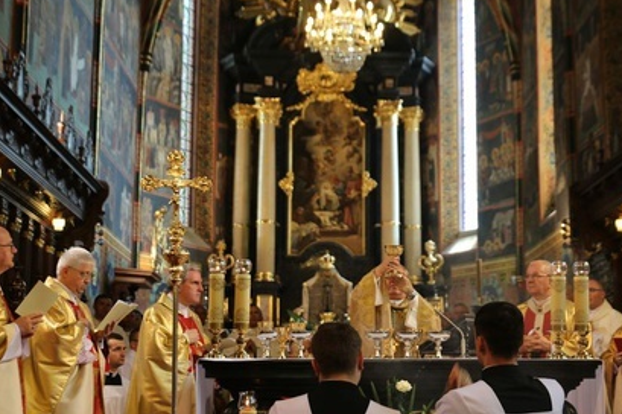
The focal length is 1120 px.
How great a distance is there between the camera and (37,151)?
47.3 ft

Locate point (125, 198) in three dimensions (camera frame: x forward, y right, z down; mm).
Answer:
(20537, -3339, -148)

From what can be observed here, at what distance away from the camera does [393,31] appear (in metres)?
26.5

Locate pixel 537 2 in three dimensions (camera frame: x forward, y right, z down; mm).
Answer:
(21243, 4314, -3899)

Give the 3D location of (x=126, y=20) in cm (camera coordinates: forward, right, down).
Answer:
(2100, -337, -342)

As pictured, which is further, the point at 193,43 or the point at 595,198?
the point at 193,43

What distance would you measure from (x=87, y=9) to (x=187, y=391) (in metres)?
11.6

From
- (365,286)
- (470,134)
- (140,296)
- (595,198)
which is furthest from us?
(470,134)

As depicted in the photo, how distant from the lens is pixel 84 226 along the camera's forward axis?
17.5m

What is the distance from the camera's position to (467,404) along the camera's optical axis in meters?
4.36

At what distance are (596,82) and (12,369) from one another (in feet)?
38.1

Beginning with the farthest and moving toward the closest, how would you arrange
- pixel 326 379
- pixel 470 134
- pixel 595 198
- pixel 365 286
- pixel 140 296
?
pixel 470 134 → pixel 140 296 → pixel 595 198 → pixel 365 286 → pixel 326 379

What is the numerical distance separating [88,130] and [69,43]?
1.62 metres

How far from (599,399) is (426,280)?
17496 millimetres

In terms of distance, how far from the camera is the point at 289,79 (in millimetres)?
26457

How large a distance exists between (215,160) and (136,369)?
18110 millimetres

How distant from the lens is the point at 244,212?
25.4m

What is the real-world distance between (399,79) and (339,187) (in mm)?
2886

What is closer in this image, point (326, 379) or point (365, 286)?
point (326, 379)

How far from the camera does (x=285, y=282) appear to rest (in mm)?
25343

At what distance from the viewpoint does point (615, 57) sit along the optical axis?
1611cm

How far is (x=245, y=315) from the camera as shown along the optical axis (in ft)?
22.1

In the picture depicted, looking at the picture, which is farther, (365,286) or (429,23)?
(429,23)
